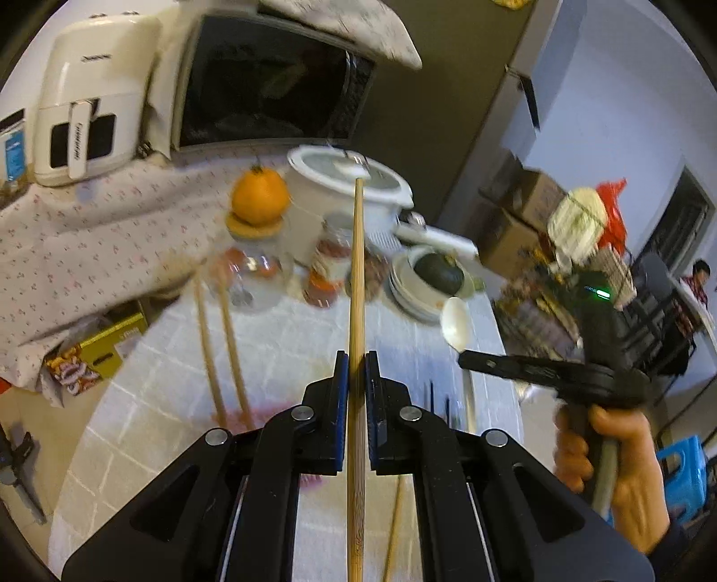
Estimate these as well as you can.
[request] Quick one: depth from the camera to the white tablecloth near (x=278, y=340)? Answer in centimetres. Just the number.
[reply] 37
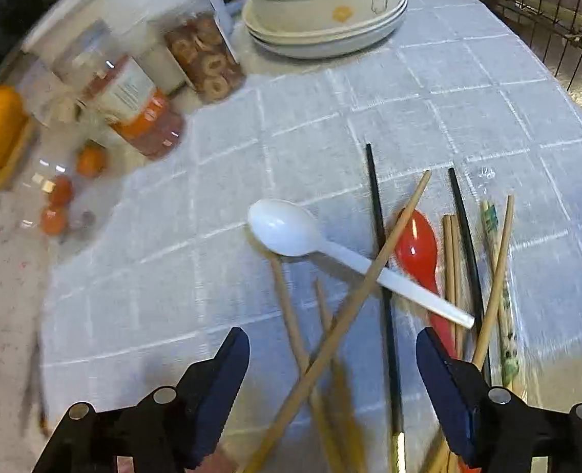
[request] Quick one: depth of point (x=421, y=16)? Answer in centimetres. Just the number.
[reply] 27
